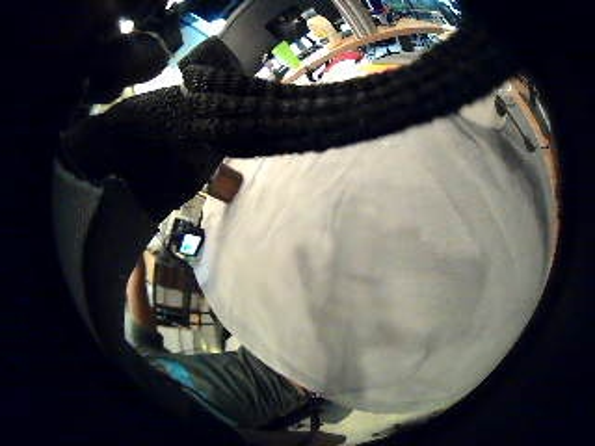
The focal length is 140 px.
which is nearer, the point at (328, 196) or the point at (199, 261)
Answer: the point at (328, 196)
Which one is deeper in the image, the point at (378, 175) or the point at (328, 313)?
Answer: the point at (378, 175)
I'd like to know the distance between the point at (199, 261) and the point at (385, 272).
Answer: 58.1 centimeters
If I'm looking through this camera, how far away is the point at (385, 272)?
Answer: 13.1 centimeters
